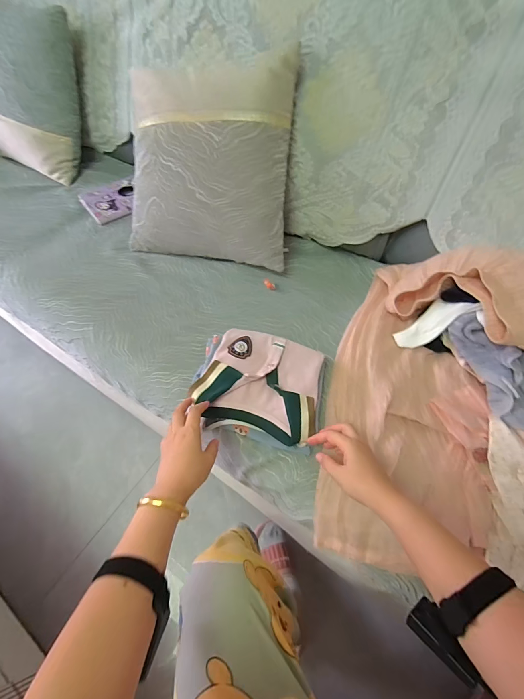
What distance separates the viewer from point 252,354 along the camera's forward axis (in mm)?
616

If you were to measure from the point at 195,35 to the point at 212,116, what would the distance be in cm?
26.3

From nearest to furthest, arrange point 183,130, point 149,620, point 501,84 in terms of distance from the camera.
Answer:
point 149,620, point 501,84, point 183,130

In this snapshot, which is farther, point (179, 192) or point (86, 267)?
point (86, 267)

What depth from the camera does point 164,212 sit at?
77.3cm

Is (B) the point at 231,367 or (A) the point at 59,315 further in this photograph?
(A) the point at 59,315

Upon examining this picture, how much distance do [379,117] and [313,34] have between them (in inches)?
8.10

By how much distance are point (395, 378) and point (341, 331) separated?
0.502 feet

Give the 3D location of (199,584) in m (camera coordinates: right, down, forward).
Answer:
(-0.082, 0.305, 0.416)

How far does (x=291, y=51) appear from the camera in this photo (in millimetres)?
626

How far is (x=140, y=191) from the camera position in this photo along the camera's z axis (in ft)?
2.632

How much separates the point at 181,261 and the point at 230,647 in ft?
2.457

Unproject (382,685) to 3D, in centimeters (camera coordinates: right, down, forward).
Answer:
(27.6, 77.2, 73.6)

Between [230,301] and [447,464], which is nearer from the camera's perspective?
[447,464]

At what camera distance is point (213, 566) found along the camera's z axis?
417 millimetres

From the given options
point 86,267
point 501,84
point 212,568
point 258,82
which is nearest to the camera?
point 212,568

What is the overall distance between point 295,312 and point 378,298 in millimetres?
194

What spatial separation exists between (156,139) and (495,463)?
0.943 metres

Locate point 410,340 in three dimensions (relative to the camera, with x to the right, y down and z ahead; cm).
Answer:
(30.7, -1.9, 66.2)

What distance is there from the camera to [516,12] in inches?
19.58

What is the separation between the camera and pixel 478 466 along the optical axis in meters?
0.539

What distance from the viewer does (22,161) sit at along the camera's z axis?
109.7 centimetres

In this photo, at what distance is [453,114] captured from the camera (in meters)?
0.592
